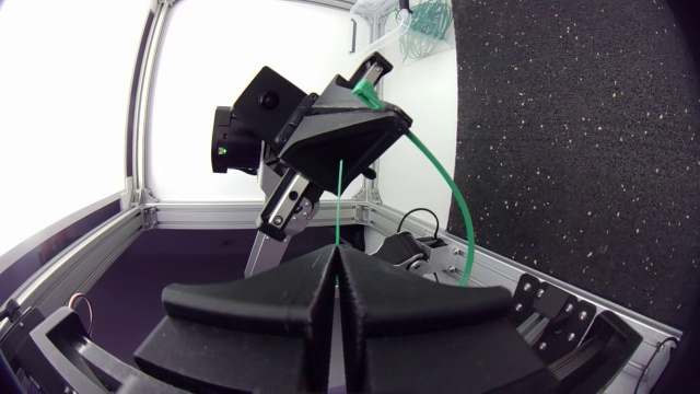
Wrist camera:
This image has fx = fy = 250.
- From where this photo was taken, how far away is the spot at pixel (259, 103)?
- Roughly 17.6 cm
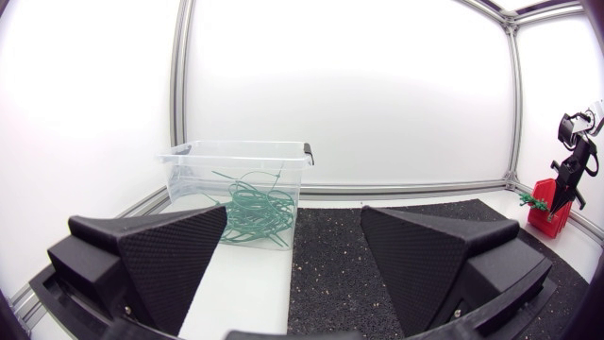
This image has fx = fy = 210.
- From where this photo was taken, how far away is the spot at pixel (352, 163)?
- Roughly 62.6 cm
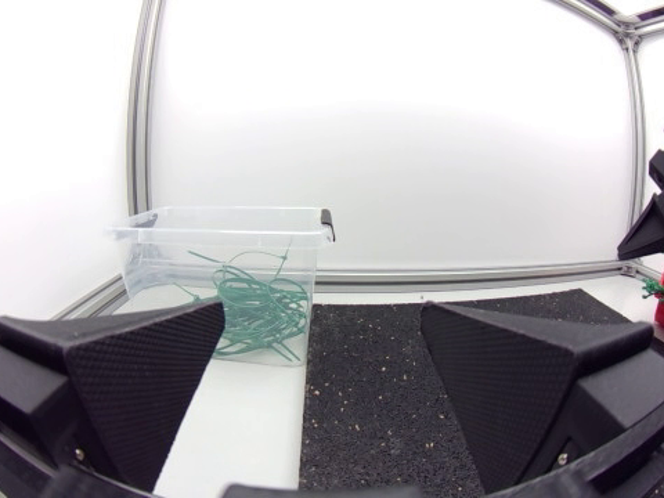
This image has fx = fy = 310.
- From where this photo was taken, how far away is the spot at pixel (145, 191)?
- Roughly 56.4 cm
